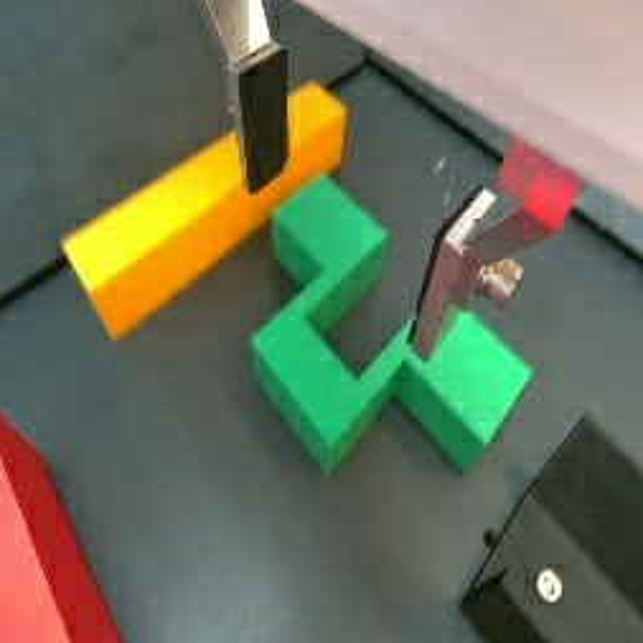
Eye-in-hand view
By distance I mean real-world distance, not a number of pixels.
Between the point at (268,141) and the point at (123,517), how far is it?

154 mm.

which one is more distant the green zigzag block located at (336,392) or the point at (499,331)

The point at (499,331).

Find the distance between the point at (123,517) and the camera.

195 mm.

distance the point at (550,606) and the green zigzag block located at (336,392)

120 mm.

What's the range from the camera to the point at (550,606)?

180 mm.

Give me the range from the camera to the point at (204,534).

193 mm.

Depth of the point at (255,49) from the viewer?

151 mm.

